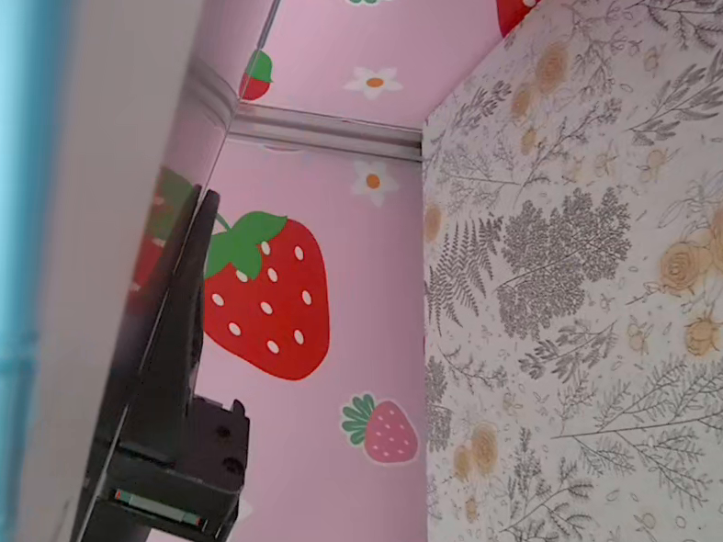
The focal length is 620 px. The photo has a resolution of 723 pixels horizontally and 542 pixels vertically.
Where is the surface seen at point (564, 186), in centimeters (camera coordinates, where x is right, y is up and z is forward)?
(15.3, 6.3, 52.1)

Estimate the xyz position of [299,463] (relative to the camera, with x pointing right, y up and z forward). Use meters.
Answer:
(-0.078, -0.212, 0.734)

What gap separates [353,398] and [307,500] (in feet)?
0.41

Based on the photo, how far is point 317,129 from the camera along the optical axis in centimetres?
79.1

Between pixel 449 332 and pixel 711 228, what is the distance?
32.1 centimetres

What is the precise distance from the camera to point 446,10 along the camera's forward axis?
2.017 feet

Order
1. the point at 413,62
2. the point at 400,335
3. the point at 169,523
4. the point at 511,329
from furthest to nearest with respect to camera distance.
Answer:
the point at 400,335 > the point at 413,62 > the point at 511,329 > the point at 169,523

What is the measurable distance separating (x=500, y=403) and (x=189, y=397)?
1.398 feet

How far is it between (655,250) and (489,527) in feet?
0.91

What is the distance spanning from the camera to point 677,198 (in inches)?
16.45

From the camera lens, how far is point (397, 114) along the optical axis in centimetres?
77.9

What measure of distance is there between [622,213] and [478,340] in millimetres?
204

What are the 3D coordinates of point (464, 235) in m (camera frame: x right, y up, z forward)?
(0.100, 0.035, 0.675)

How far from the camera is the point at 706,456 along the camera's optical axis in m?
0.39

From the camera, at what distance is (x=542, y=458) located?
0.52 metres

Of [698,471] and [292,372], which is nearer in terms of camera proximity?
[698,471]

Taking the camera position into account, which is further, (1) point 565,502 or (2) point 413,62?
(2) point 413,62

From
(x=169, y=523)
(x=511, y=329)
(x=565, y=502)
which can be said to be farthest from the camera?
(x=511, y=329)

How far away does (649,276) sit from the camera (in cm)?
43.4

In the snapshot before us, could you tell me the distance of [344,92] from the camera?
2.426 feet

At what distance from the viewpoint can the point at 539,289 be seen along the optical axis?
54.2cm

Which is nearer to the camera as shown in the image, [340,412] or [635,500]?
[635,500]

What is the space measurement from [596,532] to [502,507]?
116 millimetres
